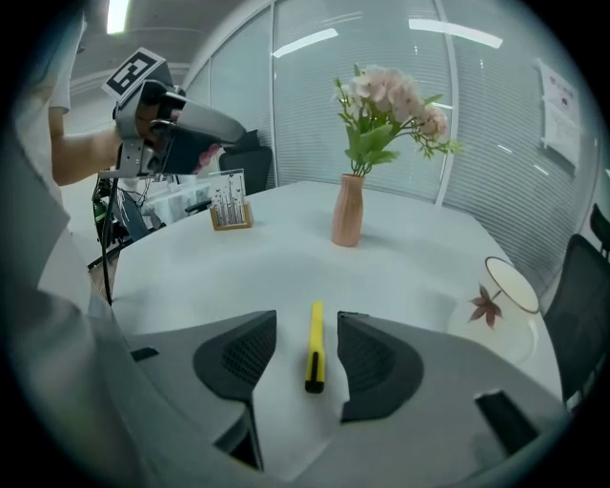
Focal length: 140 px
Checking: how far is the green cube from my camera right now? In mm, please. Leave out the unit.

Green cube not visible

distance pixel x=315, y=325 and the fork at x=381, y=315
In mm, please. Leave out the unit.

No fork in view

